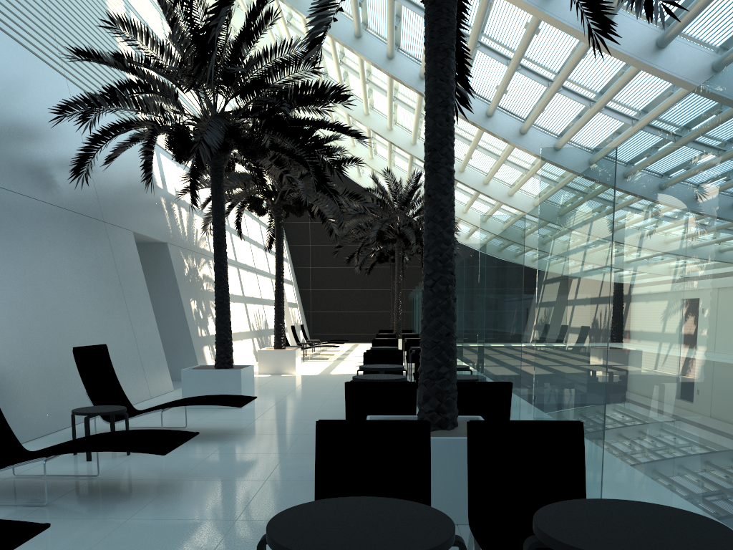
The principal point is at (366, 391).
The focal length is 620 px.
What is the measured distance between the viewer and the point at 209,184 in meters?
15.2

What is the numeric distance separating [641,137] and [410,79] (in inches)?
532

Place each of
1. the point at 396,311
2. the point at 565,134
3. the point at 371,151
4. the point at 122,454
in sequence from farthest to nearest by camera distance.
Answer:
the point at 371,151 > the point at 396,311 > the point at 565,134 > the point at 122,454

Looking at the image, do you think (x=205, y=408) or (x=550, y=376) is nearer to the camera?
(x=550, y=376)

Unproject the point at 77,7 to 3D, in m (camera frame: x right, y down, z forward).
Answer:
(-5.64, -7.48, 12.18)

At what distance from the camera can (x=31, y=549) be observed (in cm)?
410

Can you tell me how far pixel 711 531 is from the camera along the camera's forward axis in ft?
7.12

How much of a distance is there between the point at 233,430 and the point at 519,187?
15508 millimetres

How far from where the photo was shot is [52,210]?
9462 mm

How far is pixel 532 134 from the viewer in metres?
15.8

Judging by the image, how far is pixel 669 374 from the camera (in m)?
3.41

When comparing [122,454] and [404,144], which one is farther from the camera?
[404,144]

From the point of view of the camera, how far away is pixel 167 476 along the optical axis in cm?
596

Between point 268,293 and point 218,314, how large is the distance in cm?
1537

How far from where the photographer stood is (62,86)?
10.7 m

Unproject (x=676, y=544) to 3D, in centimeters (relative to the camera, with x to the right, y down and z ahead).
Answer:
(102, 50, 205)

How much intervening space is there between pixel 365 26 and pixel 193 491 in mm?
14390

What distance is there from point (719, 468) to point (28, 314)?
821 cm

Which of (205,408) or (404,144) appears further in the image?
(404,144)

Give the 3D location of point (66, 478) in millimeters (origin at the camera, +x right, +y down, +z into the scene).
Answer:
(-2838, 822, 5912)

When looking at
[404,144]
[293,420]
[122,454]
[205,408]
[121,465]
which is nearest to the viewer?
[121,465]

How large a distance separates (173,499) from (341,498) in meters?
3.07

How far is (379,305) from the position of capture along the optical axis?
1379 inches
